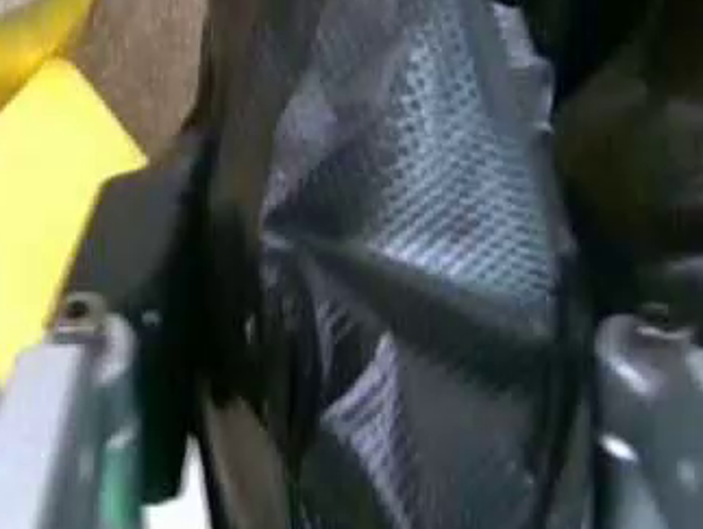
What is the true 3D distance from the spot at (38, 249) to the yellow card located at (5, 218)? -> 0.7 in
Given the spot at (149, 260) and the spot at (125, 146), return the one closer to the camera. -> the spot at (149, 260)
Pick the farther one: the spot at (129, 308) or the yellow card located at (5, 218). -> the yellow card located at (5, 218)
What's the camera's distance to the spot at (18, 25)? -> 11.4 in
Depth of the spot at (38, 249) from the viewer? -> 11.4 in
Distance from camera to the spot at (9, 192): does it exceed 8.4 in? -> yes
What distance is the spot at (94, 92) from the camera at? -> 12.2 in
